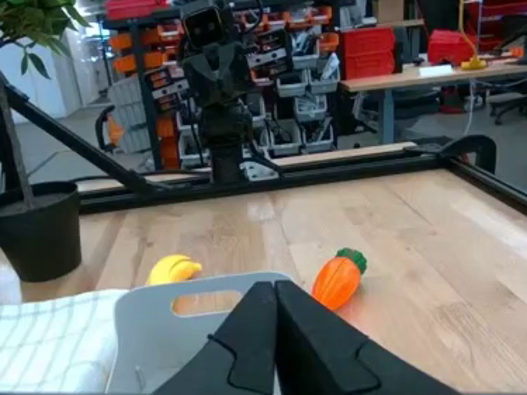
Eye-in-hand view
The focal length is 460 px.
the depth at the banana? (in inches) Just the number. 18.4
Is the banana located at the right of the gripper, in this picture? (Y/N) N
